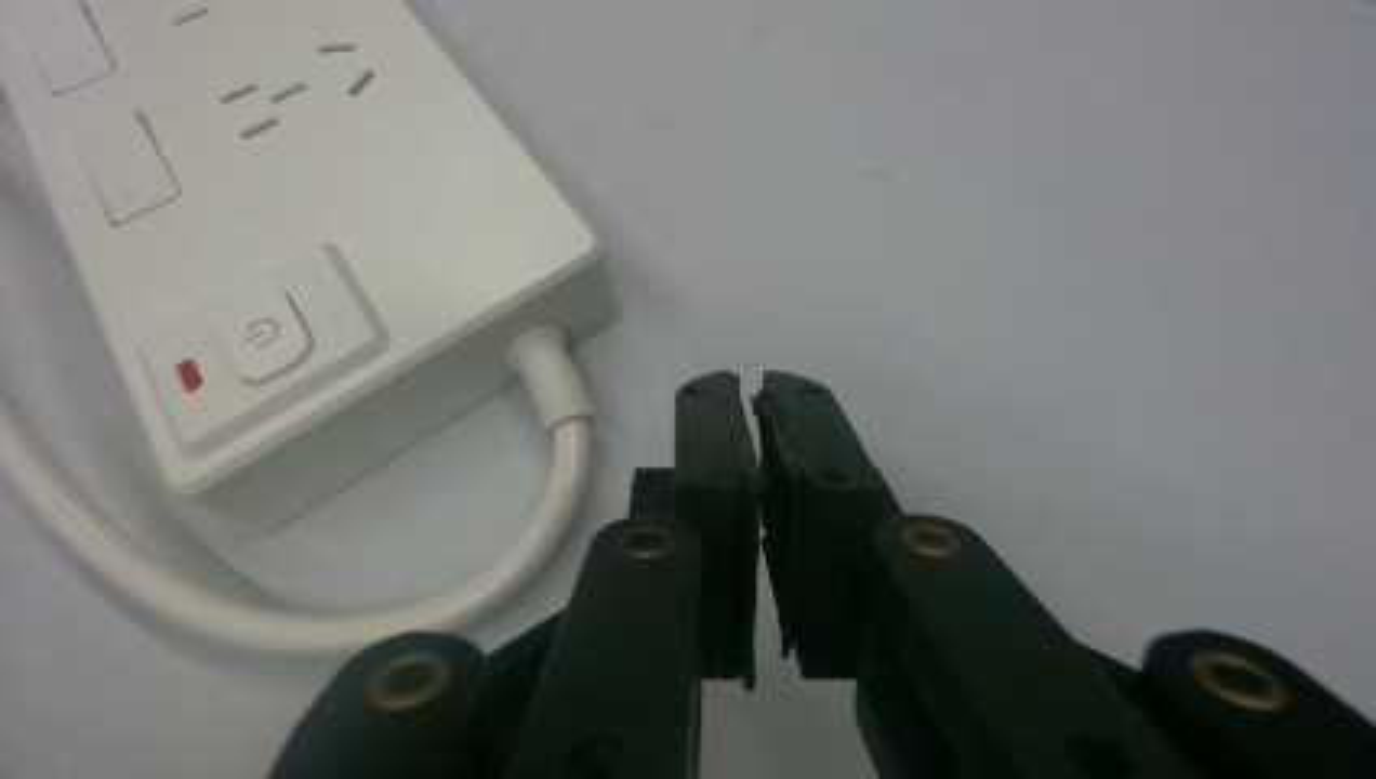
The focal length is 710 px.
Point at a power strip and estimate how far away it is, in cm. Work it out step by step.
Location: (326, 238)
Edge pixels: (86, 286), (492, 112)
Apparent span = sqrt((492 - 86)^2 + (286 - 112)^2) = 442 px
Real span ≈ 8.5 cm
Distance = focal length * real span / apparent span = 710 * 8.5 / 442 = 13.7 cm
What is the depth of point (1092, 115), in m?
0.185
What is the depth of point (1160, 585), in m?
0.133
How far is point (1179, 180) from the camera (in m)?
0.176
